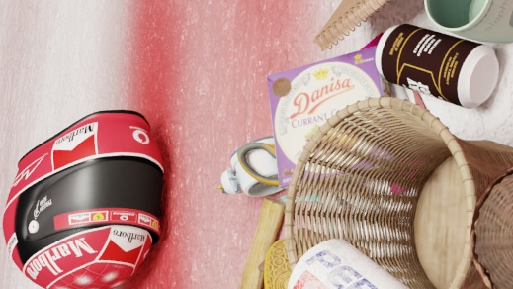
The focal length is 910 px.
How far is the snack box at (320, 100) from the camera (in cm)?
107.8
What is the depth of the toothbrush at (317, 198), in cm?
114.8
